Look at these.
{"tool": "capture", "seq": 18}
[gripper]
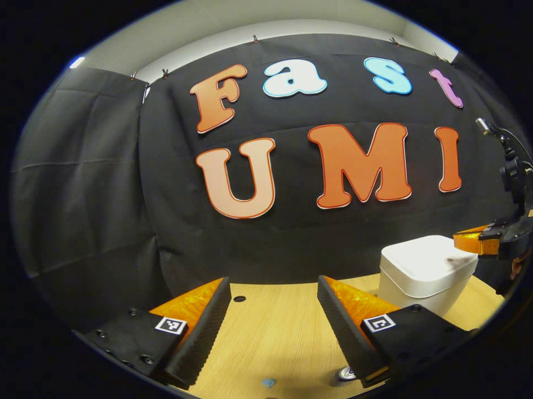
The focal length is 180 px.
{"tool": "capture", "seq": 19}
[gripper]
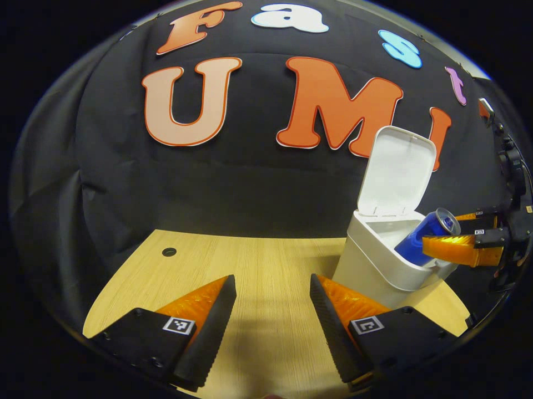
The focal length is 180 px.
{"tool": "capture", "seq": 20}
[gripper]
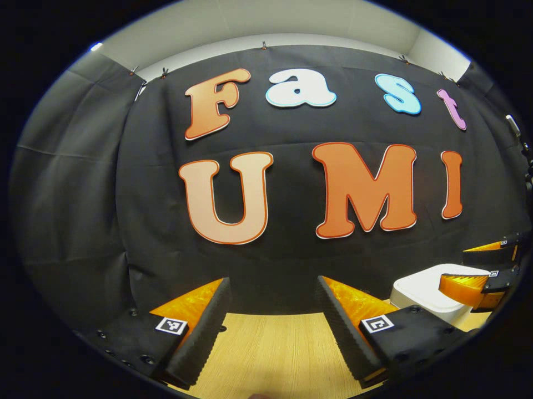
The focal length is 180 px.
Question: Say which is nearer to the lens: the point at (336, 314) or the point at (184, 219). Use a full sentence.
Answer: In the depth comparison of the point at (336, 314) and the point at (184, 219), the closer one is the point at (336, 314).

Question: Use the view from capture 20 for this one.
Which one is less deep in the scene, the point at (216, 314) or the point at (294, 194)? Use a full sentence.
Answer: Between the point at (294, 194) and the point at (216, 314), the nearer to the camera turns out to be the point at (216, 314).

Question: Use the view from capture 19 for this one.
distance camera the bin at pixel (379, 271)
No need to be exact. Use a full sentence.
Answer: The estimated depth of the bin at pixel (379, 271) from the camera is 20 centimetres.

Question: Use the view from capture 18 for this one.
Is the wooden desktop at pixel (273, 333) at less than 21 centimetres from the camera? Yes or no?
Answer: no

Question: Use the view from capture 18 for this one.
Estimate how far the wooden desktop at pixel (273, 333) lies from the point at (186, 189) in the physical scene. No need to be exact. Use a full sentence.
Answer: From the point at (186, 189) to the wooden desktop at pixel (273, 333) it is 62 centimetres.

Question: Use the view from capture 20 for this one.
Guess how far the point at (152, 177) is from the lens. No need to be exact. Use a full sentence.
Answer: From the lens, the point at (152, 177) is about 53 centimetres away.

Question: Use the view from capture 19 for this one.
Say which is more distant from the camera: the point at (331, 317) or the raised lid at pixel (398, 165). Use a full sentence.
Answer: Out of the point at (331, 317) and the raised lid at pixel (398, 165), the one further from the camera is the raised lid at pixel (398, 165).

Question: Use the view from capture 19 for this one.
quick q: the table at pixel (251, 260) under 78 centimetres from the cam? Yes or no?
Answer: yes

